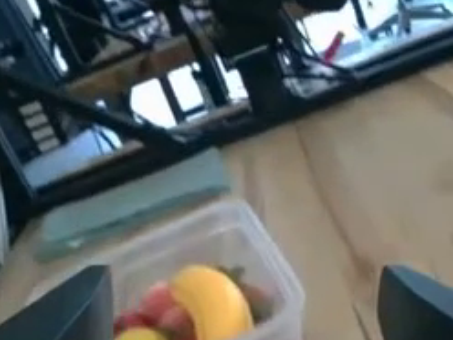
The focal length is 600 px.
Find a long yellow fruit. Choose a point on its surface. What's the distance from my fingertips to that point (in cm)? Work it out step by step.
Where the fingertips would meet: pixel (263, 292), depth ≈ 10.9 cm
Long yellow fruit: pixel (205, 291), depth ≈ 35.8 cm
Ahead = object depth − fingertip depth = 35.8 − 10.9 = 24.9 cm
Right of the fingertips ≈ -1.0 cm
Down from the fingertips ≈ 4.2 cm
Straight-line distance = √(ahead² + right² + down²) = √(24.9² + (-1.0)² + 4.2²) = 25.3 cm
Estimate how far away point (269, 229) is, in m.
0.514
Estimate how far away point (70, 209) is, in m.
0.753
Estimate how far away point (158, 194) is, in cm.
68.7
